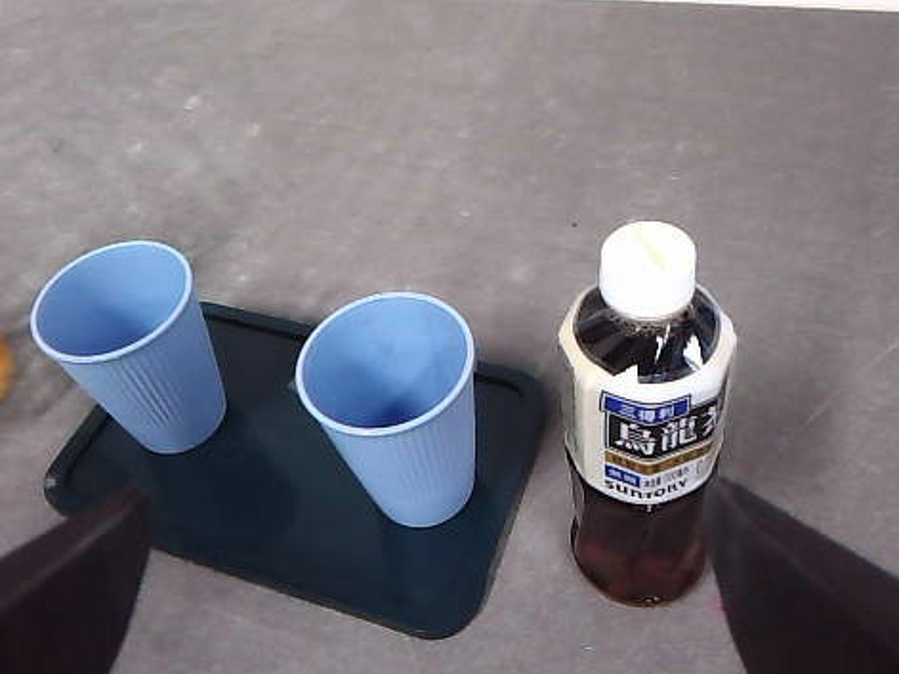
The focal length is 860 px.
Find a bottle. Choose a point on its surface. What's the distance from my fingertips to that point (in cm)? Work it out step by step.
Where the fingertips would meet: pixel (434, 509), depth ≈ 12.3 cm
Bottle: pixel (648, 338), depth ≈ 28.9 cm
Forward = object depth − fingertip depth = 28.9 − 12.3 = 16.6 cm
Right of the fingertips ≈ 7.3 cm
Down from the fingertips ≈ -1.7 cm
Total distance = √(forward² + right² + down²) = √(16.6² + 7.3² + (-1.7)²) = 18.2 cm
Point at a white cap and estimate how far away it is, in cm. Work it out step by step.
Pixel: (648, 262)
Edges: (648, 222), (648, 319)
Span in pixels = 319 − 222 = 97 px
True span ≈ 3.2 cm
Distance = focal length × true span / span in pixels = 860 × 3.2 / 97 = 28.4 cm
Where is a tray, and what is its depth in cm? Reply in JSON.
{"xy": [262, 505], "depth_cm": 47.1}
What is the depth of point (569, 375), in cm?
31.4
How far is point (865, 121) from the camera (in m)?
0.612
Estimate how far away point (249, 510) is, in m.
0.469
